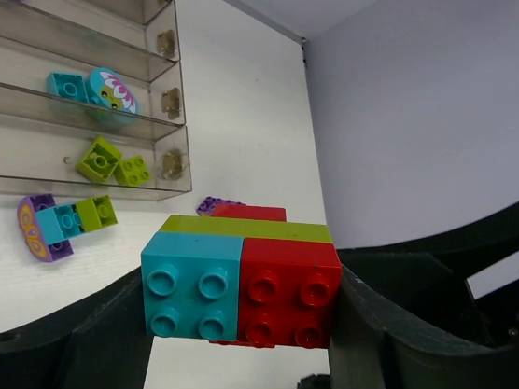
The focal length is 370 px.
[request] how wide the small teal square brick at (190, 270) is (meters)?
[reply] 0.029 m
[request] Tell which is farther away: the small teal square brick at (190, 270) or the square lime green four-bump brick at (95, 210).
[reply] The square lime green four-bump brick
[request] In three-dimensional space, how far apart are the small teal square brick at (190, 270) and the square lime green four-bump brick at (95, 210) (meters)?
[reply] 0.274 m
